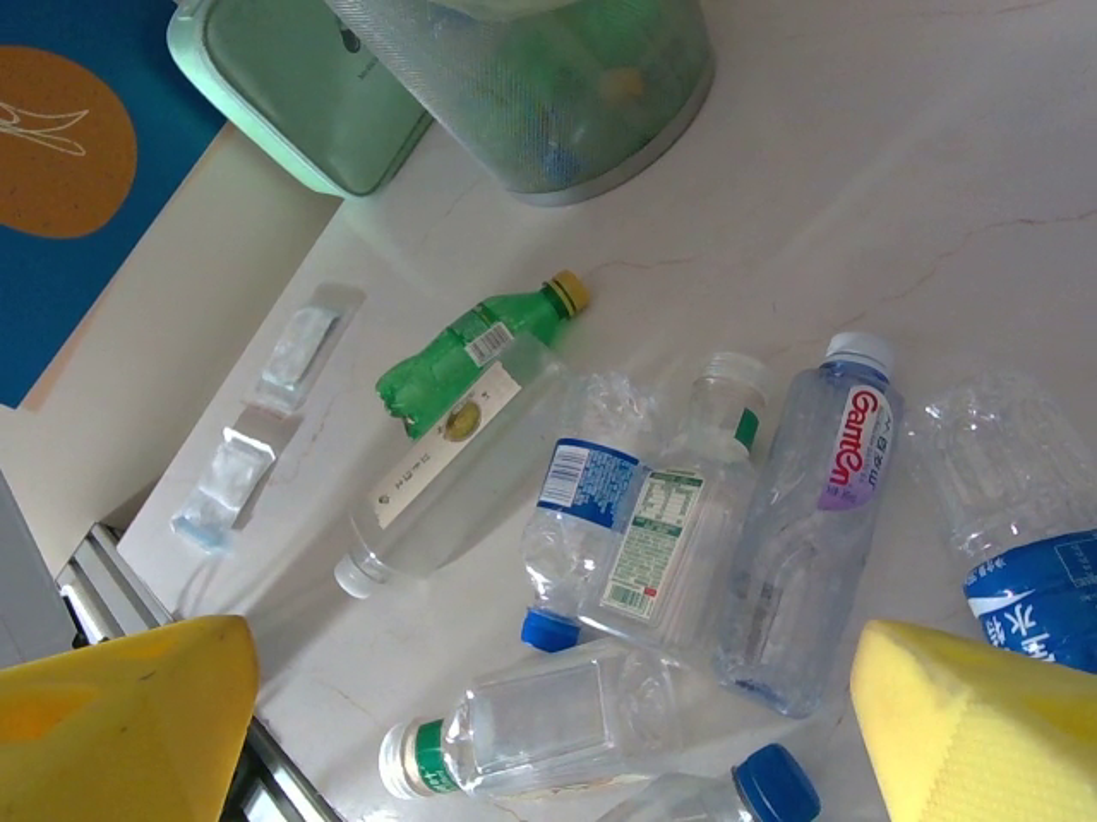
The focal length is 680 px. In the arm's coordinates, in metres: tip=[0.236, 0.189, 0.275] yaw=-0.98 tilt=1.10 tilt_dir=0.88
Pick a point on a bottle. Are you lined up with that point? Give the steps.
Bottle: pixel (797, 560)
Where the gripper would land if lowered vertically: (846, 769)
Offset right in the picture: about 0.004 m
Offset up in the picture: about 0.078 m
Picture right, in the arm's axes = (cos(yaw), sin(yaw)) = (cos(-0.98), sin(-0.98)) = (0.557, -0.830)
Picture up, in the arm's axes = (-sin(yaw), cos(yaw)) = (0.830, 0.557)
Move = offset right * picture right + offset up * picture up = 0.004 * (0.557, -0.830) + 0.078 * (0.830, 0.557) = (0.067, 0.040) m
New position = tip + move = (0.236, 0.189) + (0.067, 0.040) = (0.303, 0.229) m
Distance to move = sqrt(0.067^2 + 0.040^2) = 0.078 m
Lined up (within 0.02 m)? 0.078 >= 0.02, so no
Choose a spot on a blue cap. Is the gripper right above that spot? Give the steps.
Blue cap: pixel (775, 786)
Where the gripper would land if lowered vertically: (846, 769)
Offset right in the picture: about -0.022 m
Offset up in the picture: about -0.008 m
Picture right, in the arm's axes = (cos(yaw), sin(yaw)) = (cos(-0.98), sin(-0.98)) = (0.557, -0.830)
Picture up, in the arm's axes = (-sin(yaw), cos(yaw)) = (0.830, 0.557)
Move = offset right * picture right + offset up * picture up = -0.022 * (0.557, -0.830) + (-0.008) * (0.830, 0.557) = (-0.019, 0.014) m
New position = tip + move = (0.236, 0.189) + (-0.019, 0.014) = (0.217, 0.203) m
Distance to move = sqrt((-0.019)^2 + 0.014^2) = 0.024 m
Lined up (within 0.02 m)? 0.024 >= 0.02, so no
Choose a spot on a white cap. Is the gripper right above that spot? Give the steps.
White cap: pixel (851, 346)
Where the gripper would land if lowered vertically: (846, 769)
Offset right in the picture: about 0.047 m
Offset up in the picture: about 0.180 m
Picture right, in the arm's axes = (cos(yaw), sin(yaw)) = (cos(-0.98), sin(-0.98)) = (0.557, -0.830)
Picture up, in the arm's axes = (-sin(yaw), cos(yaw)) = (0.830, 0.557)
Move = offset right * picture right + offset up * picture up = 0.047 * (0.557, -0.830) + 0.180 * (0.830, 0.557) = (0.176, 0.061) m
New position = tip + move = (0.236, 0.189) + (0.176, 0.061) = (0.412, 0.250) m
Distance to move = sqrt(0.176^2 + 0.061^2) = 0.186 m
Lined up (within 0.02 m)? 0.186 >= 0.02, so no
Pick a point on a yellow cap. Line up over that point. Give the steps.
Yellow cap: pixel (566, 283)
Where the gripper would land if lowered vertically: (846, 769)
Offset right in the picture: about -0.118 m
Offset up in the picture: about 0.308 m
Picture right, in the arm's axes = (cos(yaw), sin(yaw)) = (cos(-0.98), sin(-0.98)) = (0.557, -0.830)
Picture up, in the arm's axes = (-sin(yaw), cos(yaw)) = (0.830, 0.557)
Move = offset right * picture right + offset up * picture up = -0.118 * (0.557, -0.830) + 0.308 * (0.830, 0.557) = (0.190, 0.269) m
New position = tip + move = (0.236, 0.189) + (0.190, 0.269) = (0.426, 0.458) m
Distance to move = sqrt(0.190^2 + 0.269^2) = 0.329 m
Already lined up (within 0.02 m)? 0.329 >= 0.02, so no
